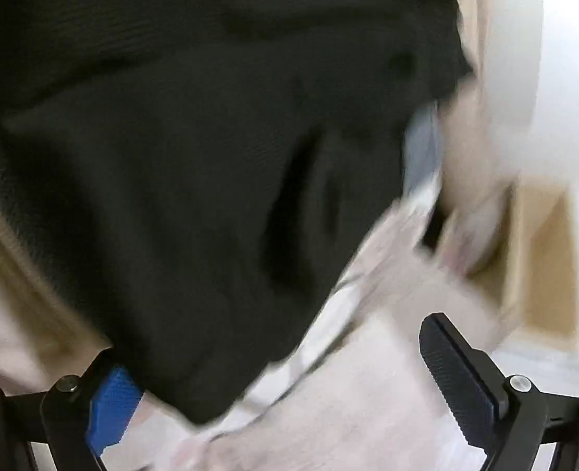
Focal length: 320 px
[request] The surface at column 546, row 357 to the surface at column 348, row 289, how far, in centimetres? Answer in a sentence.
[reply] Between the surface at column 546, row 357 and the surface at column 348, row 289, the distance is 67.9cm.
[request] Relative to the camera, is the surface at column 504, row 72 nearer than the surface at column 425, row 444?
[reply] nope
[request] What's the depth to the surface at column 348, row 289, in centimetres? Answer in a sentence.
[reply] The z-distance from the camera to the surface at column 348, row 289 is 52.2cm.
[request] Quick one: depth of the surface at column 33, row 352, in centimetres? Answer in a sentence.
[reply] From the viewpoint of this photo, the surface at column 33, row 352 is 11.5cm away.
